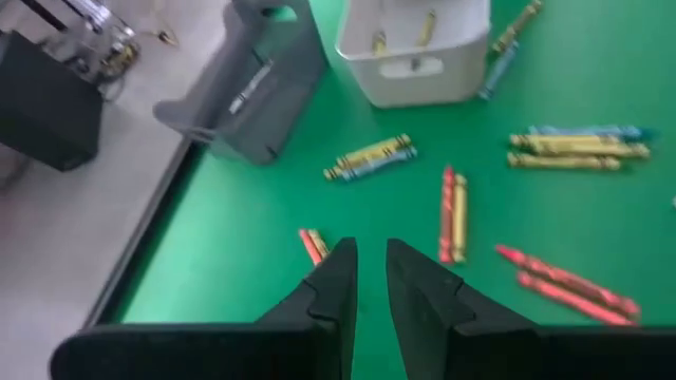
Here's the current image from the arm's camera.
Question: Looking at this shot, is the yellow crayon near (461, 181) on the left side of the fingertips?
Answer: Nope.

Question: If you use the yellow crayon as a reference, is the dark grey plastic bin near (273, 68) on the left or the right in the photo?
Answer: Left.

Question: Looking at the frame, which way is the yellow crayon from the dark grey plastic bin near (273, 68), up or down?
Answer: Down.

